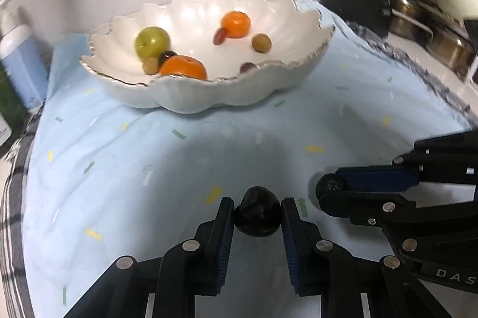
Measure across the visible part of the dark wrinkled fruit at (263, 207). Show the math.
Physical size ~ 2.7 cm
Edge pixels: (246, 234), (273, 193)
Size in the image = sqrt((273 - 246)**2 + (234 - 193)**2) = 49 px
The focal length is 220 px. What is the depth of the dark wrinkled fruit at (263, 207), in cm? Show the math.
Depth = focal length * physical size / size in the image = 220 * 2.7 / 49 = 12.1 cm
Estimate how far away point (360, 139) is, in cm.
19.5
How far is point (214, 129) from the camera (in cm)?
19.3
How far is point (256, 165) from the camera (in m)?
0.172
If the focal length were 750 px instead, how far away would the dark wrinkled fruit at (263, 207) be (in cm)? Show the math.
Depth = focal length * physical size / size in the image = 750 * 2.7 / 49 = 41.3 cm
